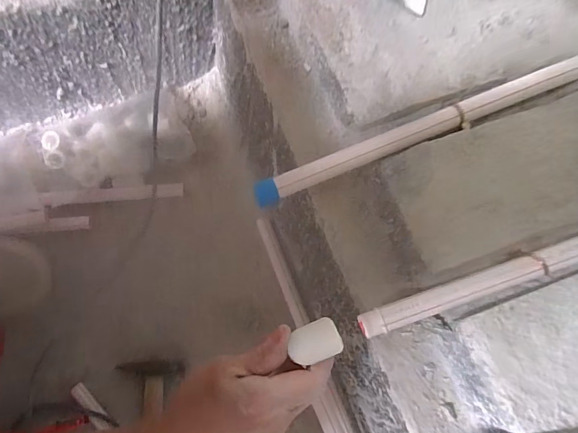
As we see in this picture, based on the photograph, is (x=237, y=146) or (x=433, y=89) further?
(x=237, y=146)

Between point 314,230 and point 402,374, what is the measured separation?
16.4 centimetres

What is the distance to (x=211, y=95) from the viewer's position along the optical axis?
651 millimetres

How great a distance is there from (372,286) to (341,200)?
0.09m

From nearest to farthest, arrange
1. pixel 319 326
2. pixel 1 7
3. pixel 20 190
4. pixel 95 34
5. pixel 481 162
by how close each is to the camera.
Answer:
pixel 319 326
pixel 481 162
pixel 1 7
pixel 95 34
pixel 20 190

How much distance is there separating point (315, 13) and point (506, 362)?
368 mm

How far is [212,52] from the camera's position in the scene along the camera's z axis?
61.5cm

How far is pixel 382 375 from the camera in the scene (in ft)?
1.23

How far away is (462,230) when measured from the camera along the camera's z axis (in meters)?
0.36

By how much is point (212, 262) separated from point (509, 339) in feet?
1.26

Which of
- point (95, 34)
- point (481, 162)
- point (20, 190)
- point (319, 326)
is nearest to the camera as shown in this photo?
point (319, 326)

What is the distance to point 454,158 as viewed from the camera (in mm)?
377

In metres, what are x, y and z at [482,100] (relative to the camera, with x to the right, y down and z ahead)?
(0.173, -0.104, 0.396)

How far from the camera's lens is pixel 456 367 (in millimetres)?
352

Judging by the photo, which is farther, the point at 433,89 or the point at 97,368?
the point at 97,368

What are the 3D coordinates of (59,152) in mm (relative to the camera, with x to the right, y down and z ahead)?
(-343, -94, 572)

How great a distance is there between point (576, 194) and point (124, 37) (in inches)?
20.92

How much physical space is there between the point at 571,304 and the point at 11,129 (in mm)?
712

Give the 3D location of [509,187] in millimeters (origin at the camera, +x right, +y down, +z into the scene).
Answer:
(190, -23, 375)

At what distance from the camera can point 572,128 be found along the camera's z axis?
40.3cm

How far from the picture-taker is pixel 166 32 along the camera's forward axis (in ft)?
1.79

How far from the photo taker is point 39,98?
1.802 ft

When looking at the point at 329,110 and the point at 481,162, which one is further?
the point at 329,110
